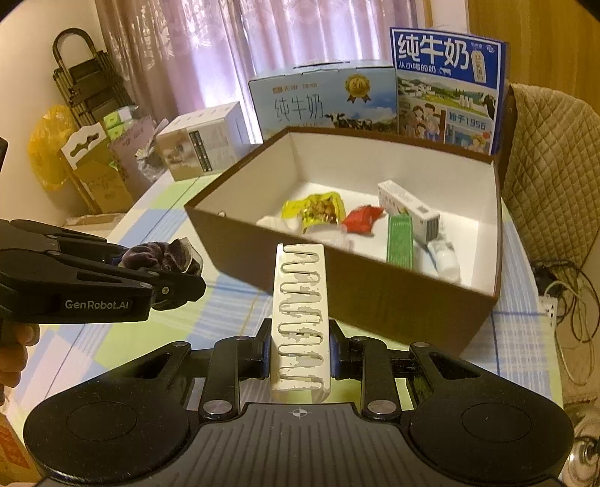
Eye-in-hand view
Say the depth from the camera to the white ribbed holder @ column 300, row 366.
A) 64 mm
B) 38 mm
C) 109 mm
C
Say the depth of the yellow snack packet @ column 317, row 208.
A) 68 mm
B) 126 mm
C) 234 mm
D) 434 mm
D
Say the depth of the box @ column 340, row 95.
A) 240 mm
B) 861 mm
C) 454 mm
C
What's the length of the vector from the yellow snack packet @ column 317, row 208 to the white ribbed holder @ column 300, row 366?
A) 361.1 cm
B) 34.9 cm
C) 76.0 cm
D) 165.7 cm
B
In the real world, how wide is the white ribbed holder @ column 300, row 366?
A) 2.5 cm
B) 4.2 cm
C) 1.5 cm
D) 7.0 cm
A
